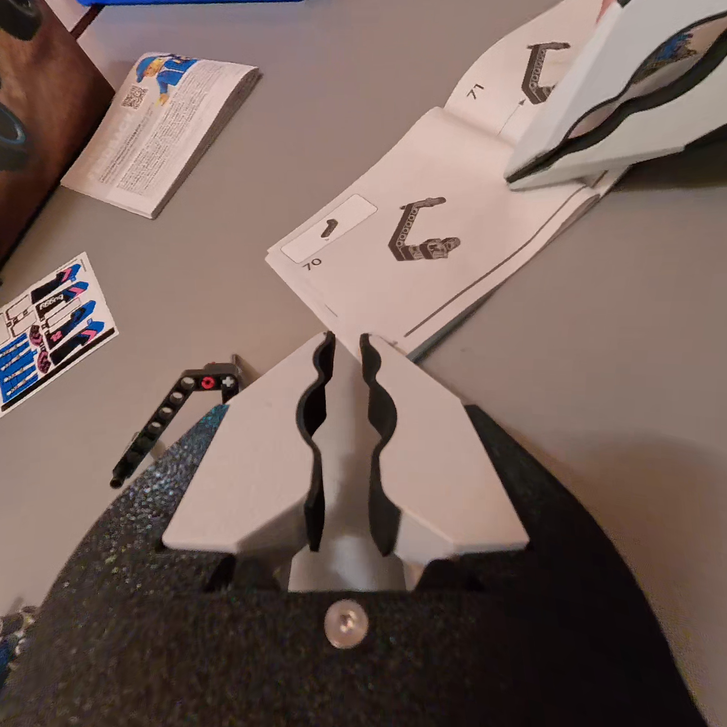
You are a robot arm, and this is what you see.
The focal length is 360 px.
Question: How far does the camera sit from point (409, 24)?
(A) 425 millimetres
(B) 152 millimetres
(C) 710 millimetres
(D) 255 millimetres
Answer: D

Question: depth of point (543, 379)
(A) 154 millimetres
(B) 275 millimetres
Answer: A

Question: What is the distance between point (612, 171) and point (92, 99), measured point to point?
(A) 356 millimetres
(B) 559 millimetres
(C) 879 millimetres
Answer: A

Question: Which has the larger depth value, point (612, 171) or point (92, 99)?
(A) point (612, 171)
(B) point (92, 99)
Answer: B

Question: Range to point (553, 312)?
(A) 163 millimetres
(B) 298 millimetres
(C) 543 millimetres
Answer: A

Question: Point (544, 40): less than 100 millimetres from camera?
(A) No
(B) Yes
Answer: A

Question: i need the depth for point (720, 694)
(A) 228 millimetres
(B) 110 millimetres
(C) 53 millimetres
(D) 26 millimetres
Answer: B

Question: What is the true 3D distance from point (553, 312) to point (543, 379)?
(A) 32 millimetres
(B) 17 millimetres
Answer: A

